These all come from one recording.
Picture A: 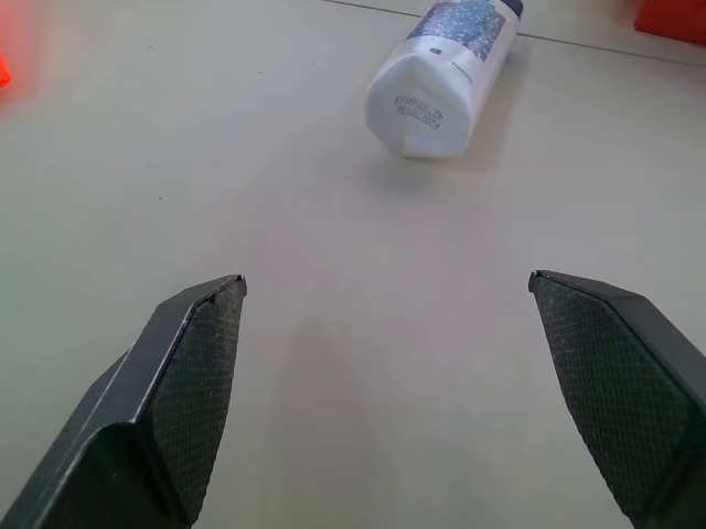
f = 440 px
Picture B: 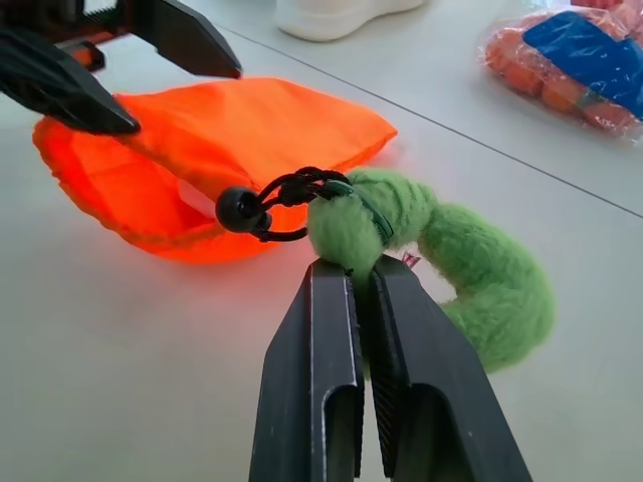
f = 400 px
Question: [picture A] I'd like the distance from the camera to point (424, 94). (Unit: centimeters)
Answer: 16.4 centimetres.

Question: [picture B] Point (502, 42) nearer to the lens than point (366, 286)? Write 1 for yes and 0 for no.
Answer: 0

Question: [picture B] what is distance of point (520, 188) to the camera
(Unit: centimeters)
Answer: 28.0 centimetres.

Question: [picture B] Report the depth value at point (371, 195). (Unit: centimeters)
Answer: 9.6 centimetres.

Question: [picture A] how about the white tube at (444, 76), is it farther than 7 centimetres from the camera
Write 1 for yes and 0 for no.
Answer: 1

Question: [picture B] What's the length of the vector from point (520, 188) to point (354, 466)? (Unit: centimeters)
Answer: 26.8 centimetres.

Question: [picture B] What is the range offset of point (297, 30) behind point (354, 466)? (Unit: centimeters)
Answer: 36.0 centimetres.

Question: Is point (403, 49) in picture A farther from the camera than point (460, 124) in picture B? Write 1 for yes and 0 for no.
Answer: 0

